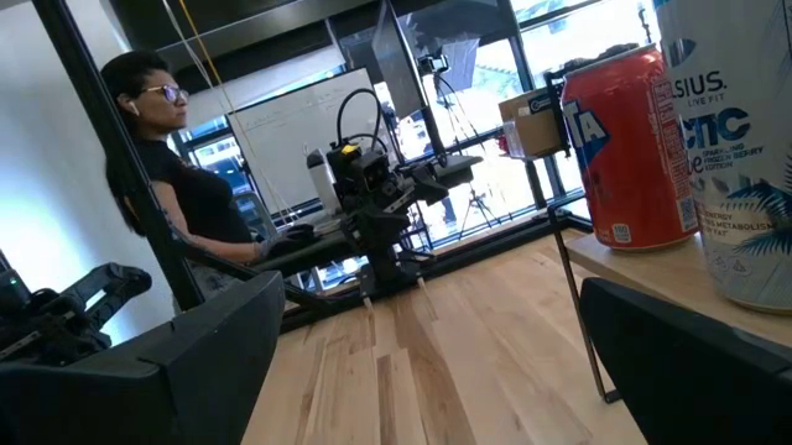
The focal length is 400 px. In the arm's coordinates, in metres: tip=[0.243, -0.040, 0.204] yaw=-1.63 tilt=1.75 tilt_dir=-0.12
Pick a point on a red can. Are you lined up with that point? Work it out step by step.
Red can: pixel (620, 116)
Spot straight below the gripper: below the picture
Gap right in the picture ≈ 0.129 m
Gap up in the picture ≈ 0.138 m
Picture right, in the arm's axes = (cos(yaw), sin(yaw)) = (cos(-1.63), sin(-1.63)) = (-0.059, -0.998)
Picture up, in the arm's axes = (-sin(yaw), cos(yaw)) = (0.998, -0.059)
Move = gap right × picture right + gap up × picture up = 0.129 × (-0.059, -0.998) + 0.138 × (0.998, -0.059) = (0.130, -0.137) m
Target = tip + move = (0.243, -0.040) + (0.130, -0.137) = (0.373, -0.177) m
Length of the move = √(0.130² + (-0.137)²) = 0.189 m
Lined up (within 0.02 m)? 0.189 ≥ 0.02, so no
